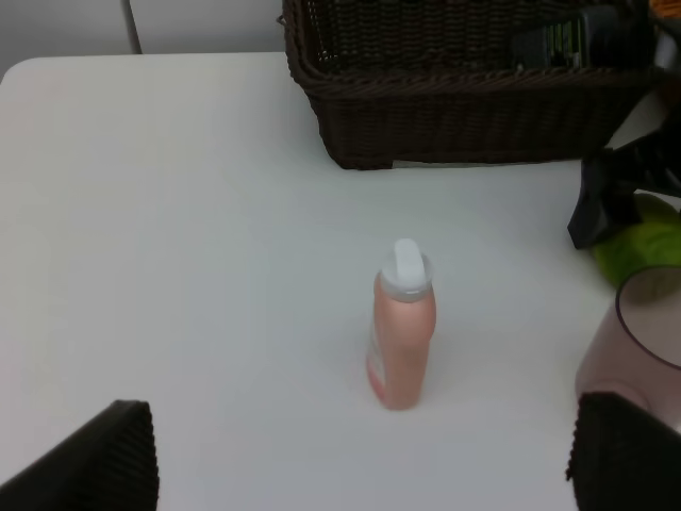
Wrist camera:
Which way must the pink bottle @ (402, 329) move to reach the mauve cup, left or right?
A: left
B: right
B

Tell me whether the mauve cup is left or right of the dark brown basket @ (408, 80) in the image.
A: right
B: left
A

In the image, to move the mauve cup to the dark brown basket @ (408, 80), is the direction down or up?
A: up
B: down
A

Image question: is the dark brown basket @ (408, 80) up or down from the pink bottle?
A: down
B: up
B

